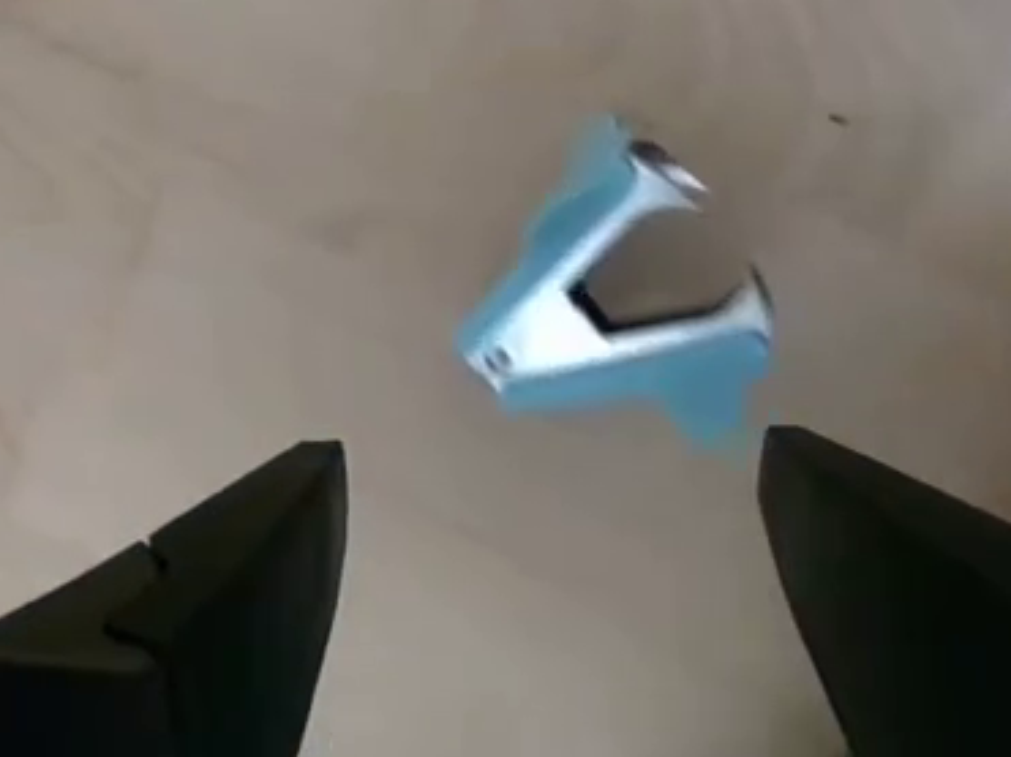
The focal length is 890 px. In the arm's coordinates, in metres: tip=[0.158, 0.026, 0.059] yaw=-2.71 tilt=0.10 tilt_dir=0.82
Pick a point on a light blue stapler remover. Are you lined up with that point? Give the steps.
Light blue stapler remover: pixel (562, 360)
Spot straight below the gripper: (555, 315)
Error right in the image ≈ 0.002 m
Error up in the image ≈ -0.008 m
Image right, in the arm's axes = (cos(yaw), sin(yaw)) = (cos(-2.71), sin(-2.71)) = (-0.908, -0.418)
Image up, in the arm's axes = (-sin(yaw), cos(yaw)) = (0.418, -0.908)
Move = error right × image right + error up × image up = 0.002 × (-0.908, -0.418) + (-0.008) × (0.418, -0.908) = (-0.005, 0.006) m
Goal = tip + move = (0.158, 0.026) + (-0.005, 0.006) = (0.153, 0.032) m
Length of the move = √((-0.005)² + 0.006²) = 0.008 m
Lined up (within 0.02 m)? 0.008 < 0.02, so yes
